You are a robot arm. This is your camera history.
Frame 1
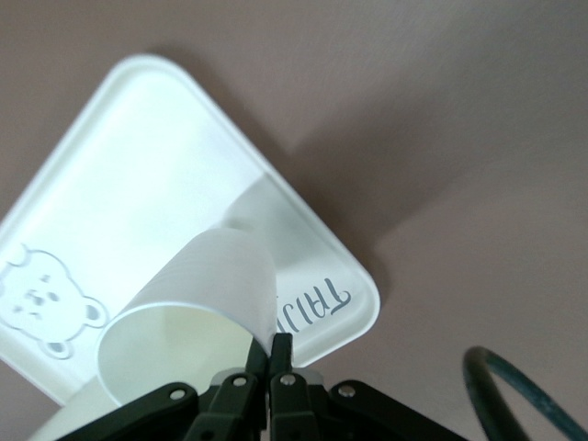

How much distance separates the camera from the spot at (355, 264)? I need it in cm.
approximately 22.7 centimeters
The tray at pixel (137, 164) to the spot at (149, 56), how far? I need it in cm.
approximately 6.6 centimeters
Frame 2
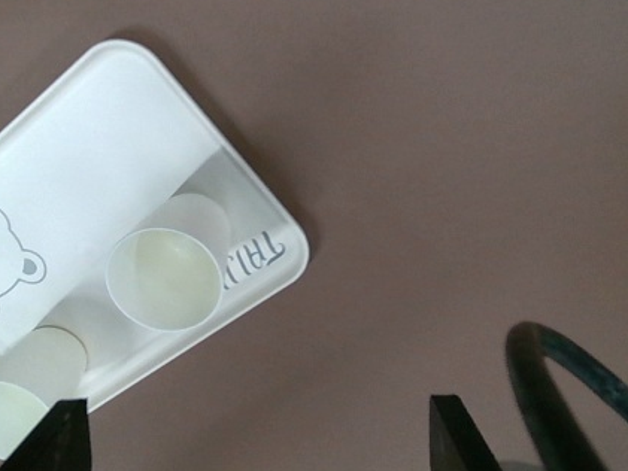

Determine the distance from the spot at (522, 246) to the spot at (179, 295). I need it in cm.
approximately 25.1 centimeters
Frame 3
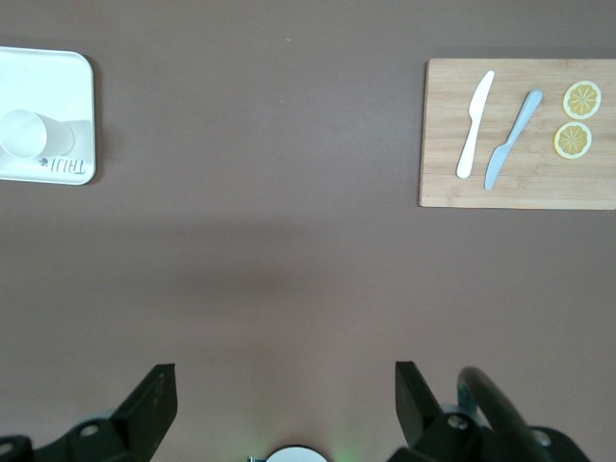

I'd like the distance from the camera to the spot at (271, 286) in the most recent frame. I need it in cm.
approximately 67.9 centimeters
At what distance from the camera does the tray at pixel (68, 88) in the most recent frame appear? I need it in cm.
approximately 62.9 centimeters
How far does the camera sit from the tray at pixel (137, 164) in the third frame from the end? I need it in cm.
approximately 22.7 centimeters
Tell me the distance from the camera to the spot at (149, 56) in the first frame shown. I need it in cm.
approximately 20.4 centimeters
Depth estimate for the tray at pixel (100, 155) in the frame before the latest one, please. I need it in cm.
approximately 41.1 centimeters
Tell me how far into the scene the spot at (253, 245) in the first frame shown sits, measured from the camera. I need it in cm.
approximately 19.8 centimeters
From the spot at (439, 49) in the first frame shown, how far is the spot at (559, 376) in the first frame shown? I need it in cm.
approximately 22.9 centimeters
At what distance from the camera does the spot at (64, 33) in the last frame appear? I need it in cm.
approximately 61.8 centimeters
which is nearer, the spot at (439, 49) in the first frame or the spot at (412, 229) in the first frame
the spot at (439, 49) in the first frame
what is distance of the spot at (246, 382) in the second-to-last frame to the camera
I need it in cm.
approximately 50.3 centimeters
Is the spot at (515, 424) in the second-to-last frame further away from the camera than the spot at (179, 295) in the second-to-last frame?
yes
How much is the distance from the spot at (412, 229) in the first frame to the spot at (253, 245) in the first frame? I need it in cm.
approximately 9.8 centimeters
